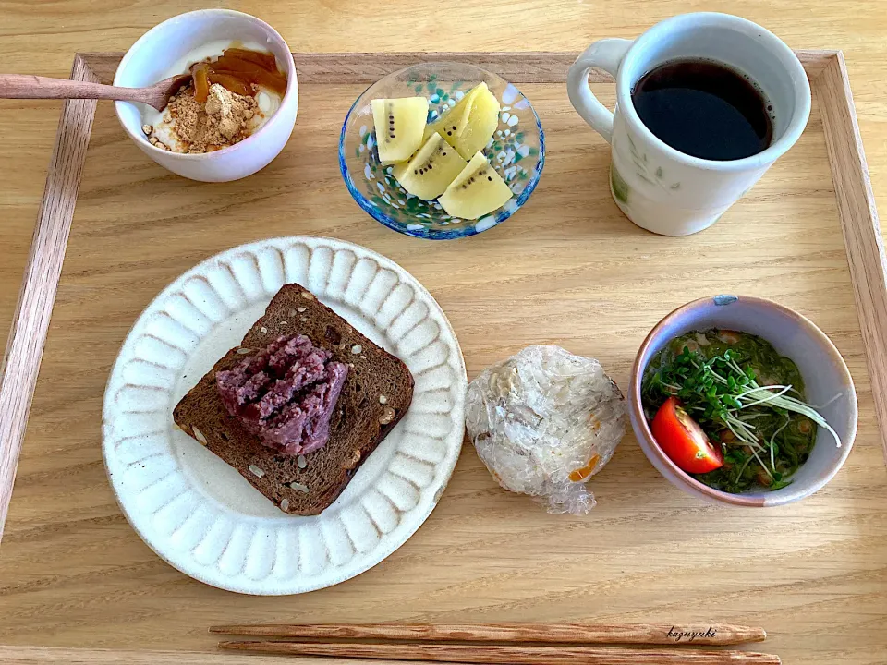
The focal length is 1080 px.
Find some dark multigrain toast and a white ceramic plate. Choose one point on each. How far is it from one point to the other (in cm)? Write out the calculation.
Dark multigrain toast: at (348, 418), depth ≈ 50.4 cm
White ceramic plate: at (213, 489), depth ≈ 50.2 cm
Offset across the image ≈ 7.0 cm
Depth offset = 50.4 − 50.2 = 0.2 cm
Distance = √(offset across the image² + depth offset²) = √(7.0² + 0.2²) = 7.0 cm
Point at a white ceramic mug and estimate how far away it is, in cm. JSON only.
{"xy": [663, 167], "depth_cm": 47.1}
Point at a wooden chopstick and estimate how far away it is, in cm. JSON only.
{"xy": [515, 633], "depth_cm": 47.3}
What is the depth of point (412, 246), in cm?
54.3
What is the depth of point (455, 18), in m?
0.590
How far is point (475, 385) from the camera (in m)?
0.504
